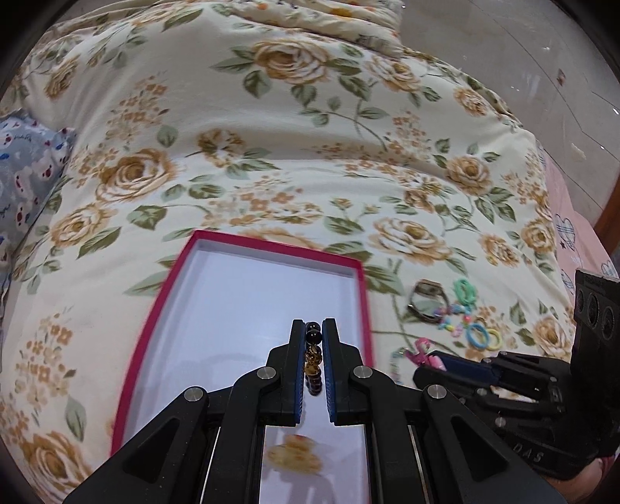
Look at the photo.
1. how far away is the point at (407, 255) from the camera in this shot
14.2 in
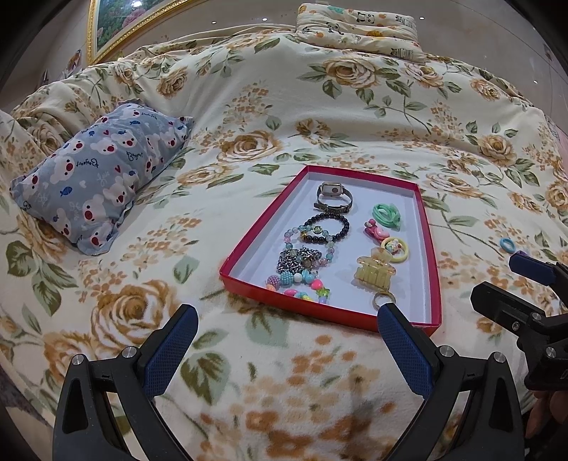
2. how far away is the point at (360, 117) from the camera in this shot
21.3 in
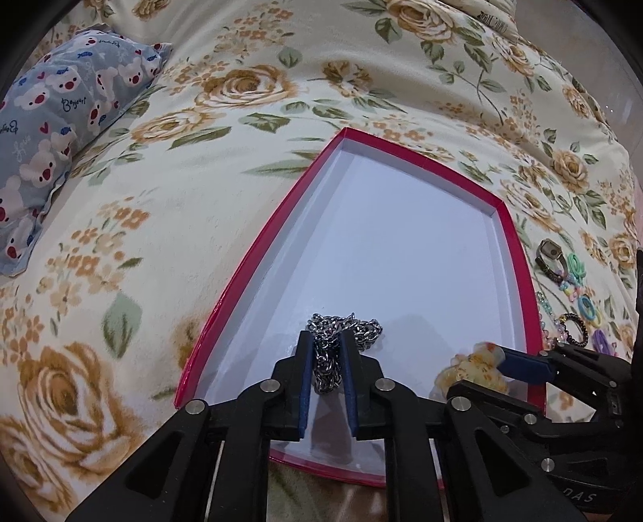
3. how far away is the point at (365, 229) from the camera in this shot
7.6 in
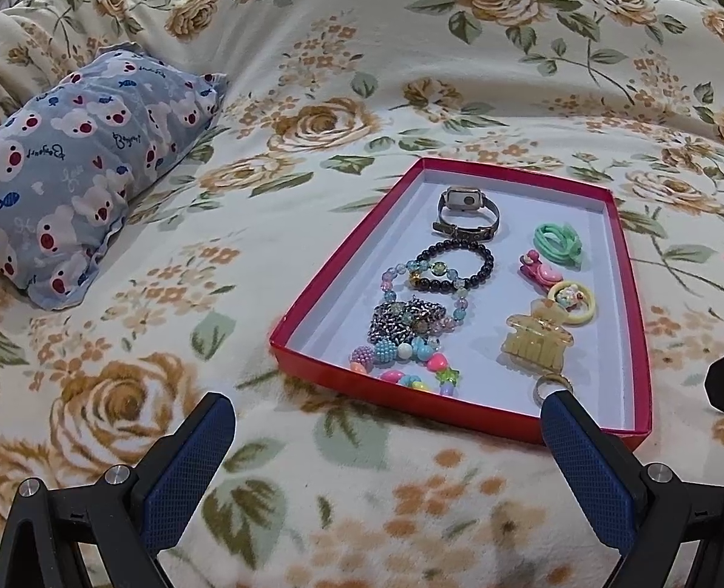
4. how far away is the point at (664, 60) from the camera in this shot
16.8 in
